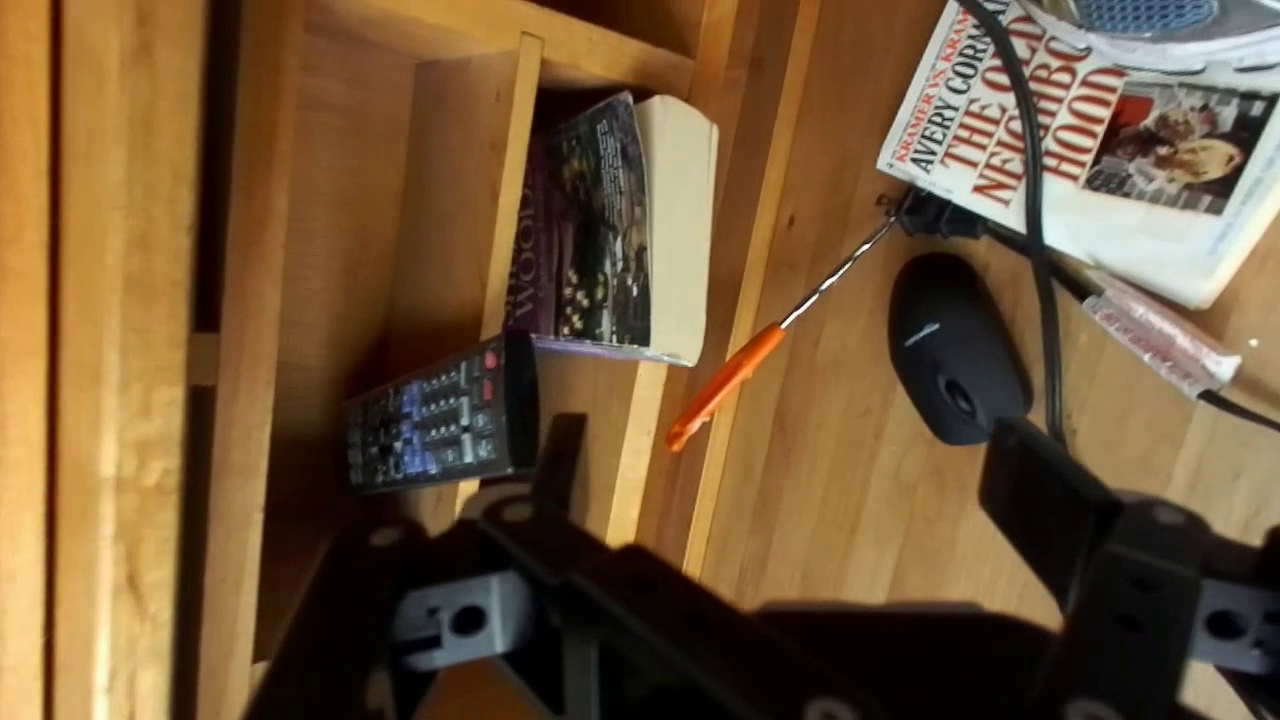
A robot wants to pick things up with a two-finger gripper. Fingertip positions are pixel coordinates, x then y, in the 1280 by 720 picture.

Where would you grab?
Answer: [[881, 327], [1021, 285]]

